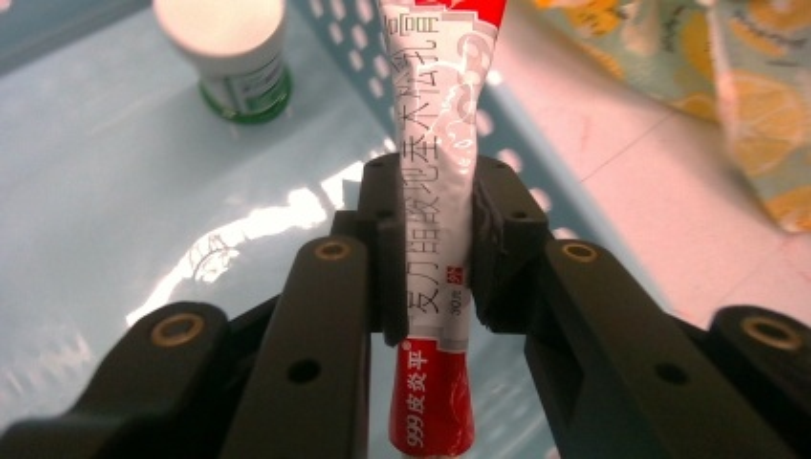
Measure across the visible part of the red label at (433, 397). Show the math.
Actual size: about 1.8 cm
Edge pixels: (393, 397), (469, 397)
Size in the image = 469 - 393 = 76 px
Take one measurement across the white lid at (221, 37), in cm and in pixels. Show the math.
Actual size: about 3.4 cm
Edge pixels: (171, 37), (282, 37)
Size in the image = 282 - 171 = 111 px
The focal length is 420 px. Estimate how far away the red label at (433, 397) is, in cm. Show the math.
Depth = focal length * actual size / size in the image = 420 * 1.8 / 76 = 9.9 cm
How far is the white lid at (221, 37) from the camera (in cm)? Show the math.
Depth = focal length * actual size / size in the image = 420 * 3.4 / 111 = 12.9 cm
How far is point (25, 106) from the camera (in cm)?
17.3
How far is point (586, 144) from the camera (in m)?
0.215
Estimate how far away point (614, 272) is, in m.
0.074
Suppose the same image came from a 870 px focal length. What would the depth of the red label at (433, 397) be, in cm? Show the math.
Depth = focal length * actual size / size in the image = 870 * 1.8 / 76 = 20.6 cm
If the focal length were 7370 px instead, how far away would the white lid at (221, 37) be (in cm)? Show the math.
Depth = focal length * actual size / size in the image = 7370 * 3.4 / 111 = 225.7 cm
